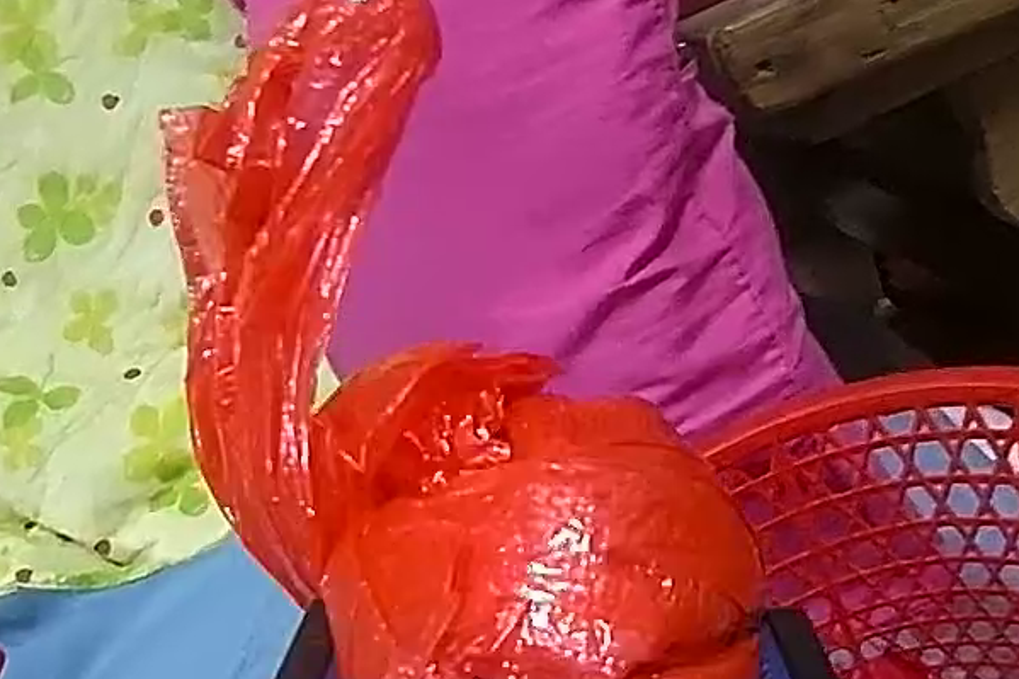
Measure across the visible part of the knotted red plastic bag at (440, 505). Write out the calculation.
Real size ≈ 5.6 cm
Edge pixels: (268, 568), (666, 424)
Size in the image = √((666 − 268)² + (568 − 424)²) = 423 px
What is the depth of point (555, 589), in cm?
11.0
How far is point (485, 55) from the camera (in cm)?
33.6
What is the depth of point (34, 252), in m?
1.101
